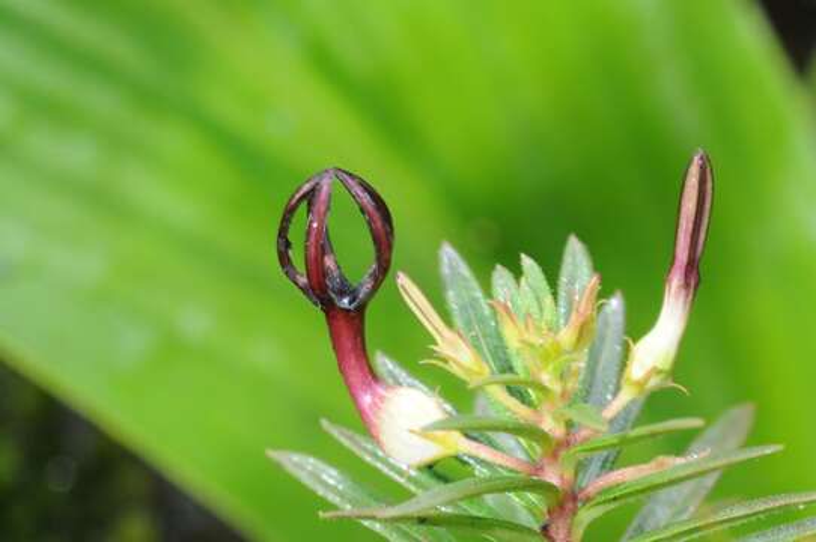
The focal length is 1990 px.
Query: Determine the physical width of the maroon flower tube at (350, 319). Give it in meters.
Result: 0.008 m
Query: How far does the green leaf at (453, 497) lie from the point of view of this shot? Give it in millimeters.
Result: 154 mm
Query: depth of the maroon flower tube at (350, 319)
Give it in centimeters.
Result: 16.8 cm
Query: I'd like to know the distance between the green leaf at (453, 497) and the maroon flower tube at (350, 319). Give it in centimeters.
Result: 2.2 cm
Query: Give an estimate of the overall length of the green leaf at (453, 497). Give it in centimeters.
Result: 1.8 cm
